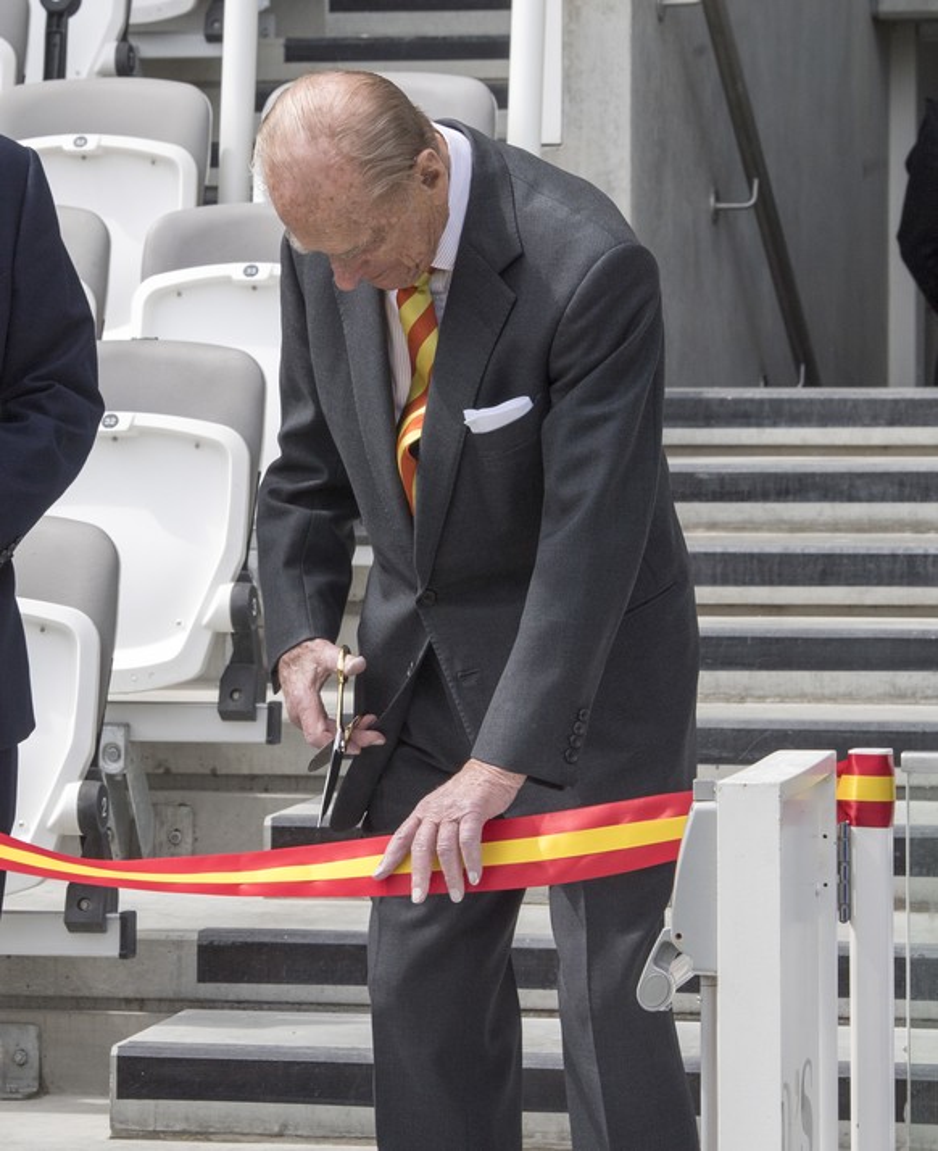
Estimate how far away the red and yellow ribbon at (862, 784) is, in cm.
320.9
